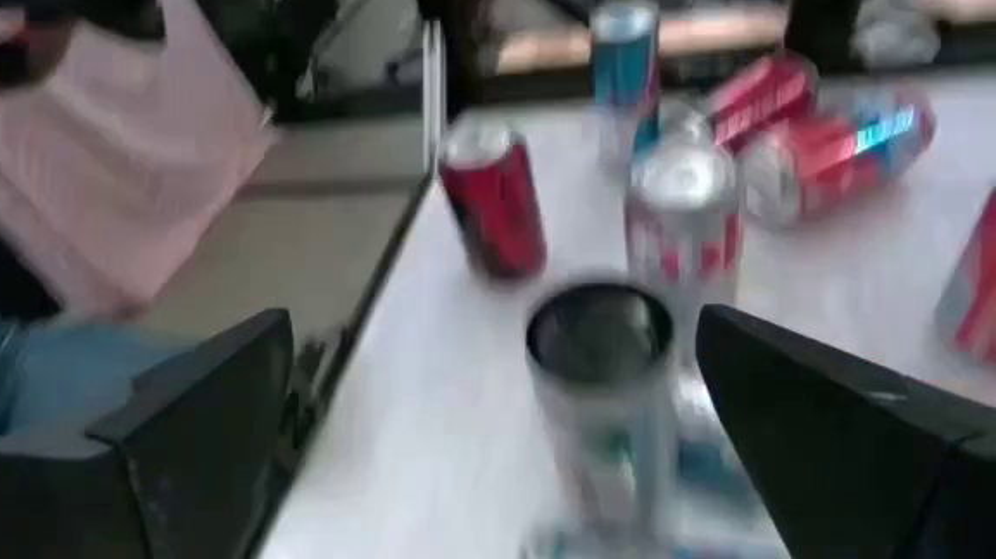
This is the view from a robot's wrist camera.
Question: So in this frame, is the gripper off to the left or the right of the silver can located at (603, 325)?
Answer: left

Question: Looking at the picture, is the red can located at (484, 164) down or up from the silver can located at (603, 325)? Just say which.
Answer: up

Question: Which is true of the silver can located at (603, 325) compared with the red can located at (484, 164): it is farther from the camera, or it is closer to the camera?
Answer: closer

